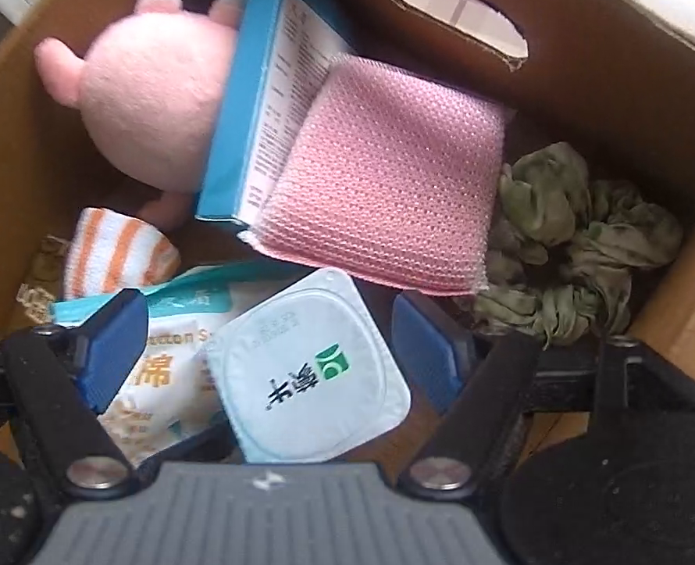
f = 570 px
**Out of the spot at <20, 210> and the spot at <296, 514>, which is closer in?**
The spot at <296, 514>

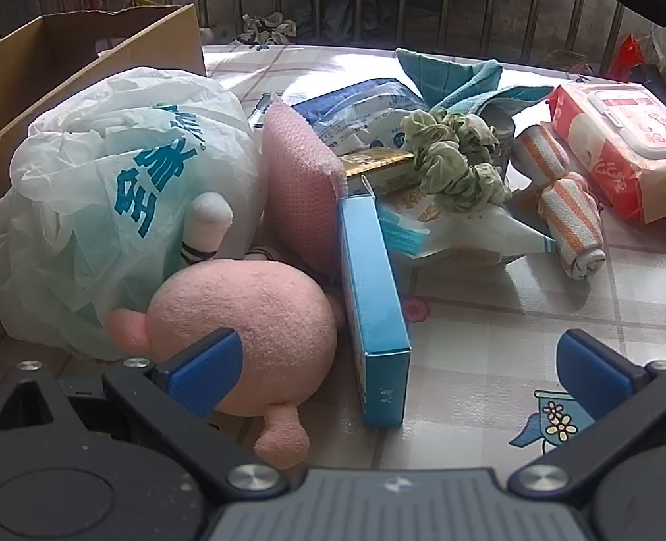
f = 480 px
**Out of the spot at <476, 245> and the spot at <529, 77>, which is closer in?**
The spot at <476, 245>

